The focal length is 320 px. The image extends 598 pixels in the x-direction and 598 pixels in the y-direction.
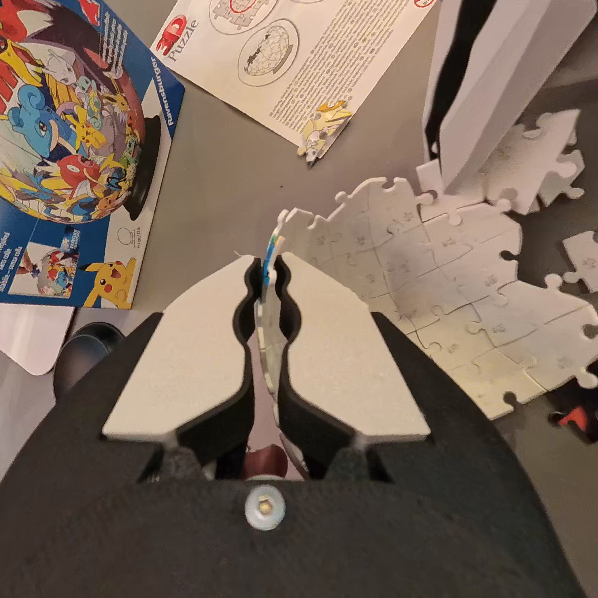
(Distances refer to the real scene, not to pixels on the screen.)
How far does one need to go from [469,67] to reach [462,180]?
38 millimetres

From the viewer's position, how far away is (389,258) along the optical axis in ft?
0.542

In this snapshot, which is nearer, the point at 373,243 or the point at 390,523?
the point at 390,523

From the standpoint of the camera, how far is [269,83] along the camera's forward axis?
226 mm

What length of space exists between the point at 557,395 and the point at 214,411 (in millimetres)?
167

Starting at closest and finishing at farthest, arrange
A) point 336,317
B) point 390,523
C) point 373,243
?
point 390,523 < point 336,317 < point 373,243

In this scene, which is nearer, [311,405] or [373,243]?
[311,405]

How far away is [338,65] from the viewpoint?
212mm

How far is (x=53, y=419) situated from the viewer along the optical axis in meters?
0.062

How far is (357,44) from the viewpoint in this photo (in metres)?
0.209

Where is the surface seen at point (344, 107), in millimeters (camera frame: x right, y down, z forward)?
(28, -125, 209)

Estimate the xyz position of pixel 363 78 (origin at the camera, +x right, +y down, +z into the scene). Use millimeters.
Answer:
(40, -142, 206)

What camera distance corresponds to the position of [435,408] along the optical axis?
0.236 ft

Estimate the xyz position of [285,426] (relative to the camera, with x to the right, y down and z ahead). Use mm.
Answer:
(-4, 30, 78)

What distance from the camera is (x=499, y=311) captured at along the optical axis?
6.01 inches

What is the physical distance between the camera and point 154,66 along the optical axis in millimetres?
221

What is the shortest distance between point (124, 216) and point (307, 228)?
15.8 centimetres

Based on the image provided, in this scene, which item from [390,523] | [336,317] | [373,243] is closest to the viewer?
[390,523]

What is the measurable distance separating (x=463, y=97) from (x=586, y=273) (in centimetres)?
10.8

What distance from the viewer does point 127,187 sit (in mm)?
224

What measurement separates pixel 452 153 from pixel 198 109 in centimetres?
20.9
